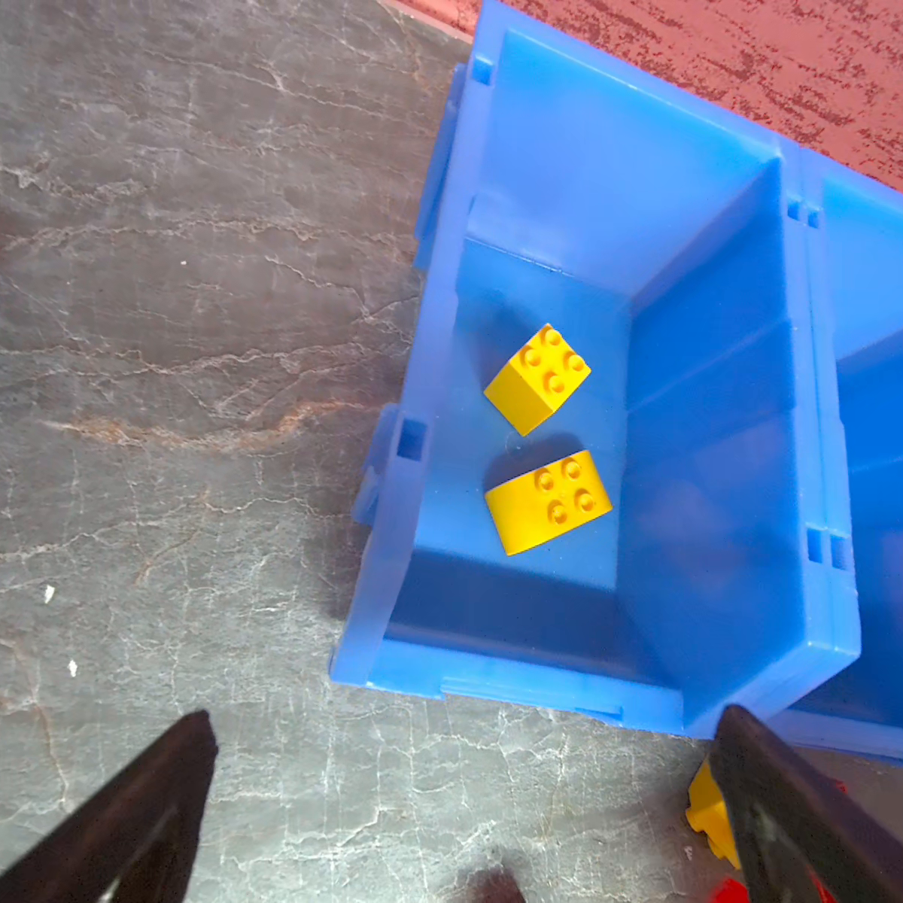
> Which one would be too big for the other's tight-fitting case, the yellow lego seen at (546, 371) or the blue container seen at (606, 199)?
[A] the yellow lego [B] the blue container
B
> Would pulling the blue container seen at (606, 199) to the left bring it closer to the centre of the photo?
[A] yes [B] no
A
